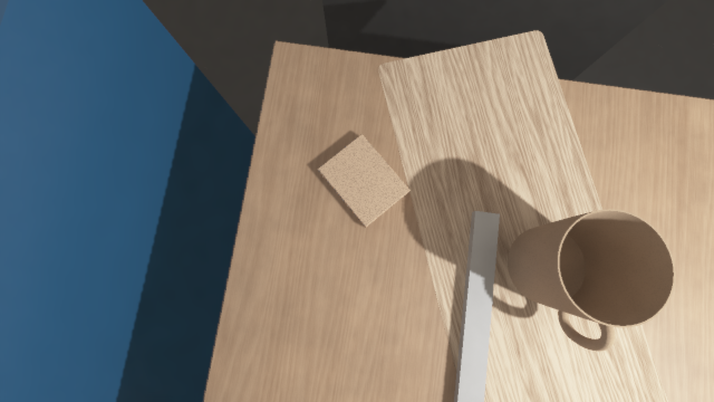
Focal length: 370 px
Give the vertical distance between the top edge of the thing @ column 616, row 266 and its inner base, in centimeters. 11.0
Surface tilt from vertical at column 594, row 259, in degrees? 3
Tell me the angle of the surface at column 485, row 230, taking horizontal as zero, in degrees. 0
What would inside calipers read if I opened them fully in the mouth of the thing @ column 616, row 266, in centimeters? 9.3
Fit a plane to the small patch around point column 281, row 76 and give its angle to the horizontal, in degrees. 0
